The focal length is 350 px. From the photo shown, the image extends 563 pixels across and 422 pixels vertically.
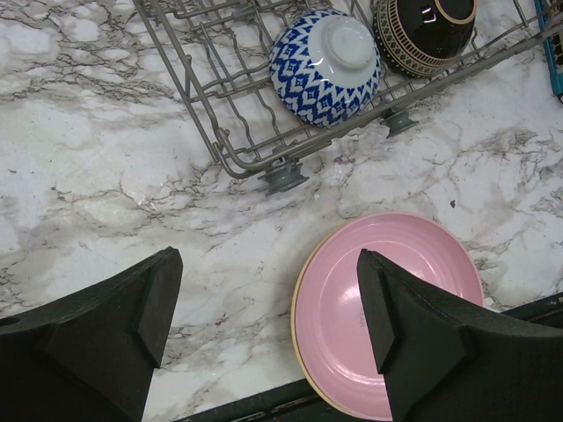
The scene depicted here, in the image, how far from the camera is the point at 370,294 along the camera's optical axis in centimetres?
13.1

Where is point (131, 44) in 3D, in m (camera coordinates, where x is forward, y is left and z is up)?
(0.318, 0.143, 0.159)

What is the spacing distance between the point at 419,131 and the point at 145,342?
0.378 metres

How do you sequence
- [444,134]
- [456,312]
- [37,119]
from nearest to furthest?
1. [456,312]
2. [37,119]
3. [444,134]

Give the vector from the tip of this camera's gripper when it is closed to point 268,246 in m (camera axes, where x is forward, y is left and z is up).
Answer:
(0.190, 0.009, -0.012)

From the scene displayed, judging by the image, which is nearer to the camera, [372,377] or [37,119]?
[37,119]

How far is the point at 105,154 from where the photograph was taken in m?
0.305

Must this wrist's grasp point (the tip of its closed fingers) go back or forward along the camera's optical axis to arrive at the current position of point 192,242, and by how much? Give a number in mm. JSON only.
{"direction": "forward", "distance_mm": 170}

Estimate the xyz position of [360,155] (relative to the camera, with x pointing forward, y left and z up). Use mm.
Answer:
(375, -82, 65)

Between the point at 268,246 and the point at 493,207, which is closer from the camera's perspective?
the point at 268,246

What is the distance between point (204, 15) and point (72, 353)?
35.1 cm

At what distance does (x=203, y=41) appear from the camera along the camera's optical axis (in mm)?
335

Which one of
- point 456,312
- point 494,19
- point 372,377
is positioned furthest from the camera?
point 494,19

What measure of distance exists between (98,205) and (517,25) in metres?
0.557

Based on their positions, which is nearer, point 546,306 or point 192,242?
point 192,242

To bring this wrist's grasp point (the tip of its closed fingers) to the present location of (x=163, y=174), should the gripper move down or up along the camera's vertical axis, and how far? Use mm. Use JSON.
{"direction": "up", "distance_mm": 56}

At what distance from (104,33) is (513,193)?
490 millimetres

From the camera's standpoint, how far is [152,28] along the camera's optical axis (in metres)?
0.295

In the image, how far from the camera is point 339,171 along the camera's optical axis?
1.203 feet

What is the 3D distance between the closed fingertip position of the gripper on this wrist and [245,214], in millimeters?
190

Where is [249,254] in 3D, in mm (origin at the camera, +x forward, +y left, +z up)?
(333, 34, -38)

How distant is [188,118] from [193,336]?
20.3 centimetres

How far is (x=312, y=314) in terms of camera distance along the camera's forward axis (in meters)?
0.329

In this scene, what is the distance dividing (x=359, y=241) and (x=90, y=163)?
26.0 centimetres

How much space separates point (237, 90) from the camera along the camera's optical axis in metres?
0.331

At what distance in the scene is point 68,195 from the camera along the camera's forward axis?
0.294 meters

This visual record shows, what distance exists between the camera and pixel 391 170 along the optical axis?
0.384 m
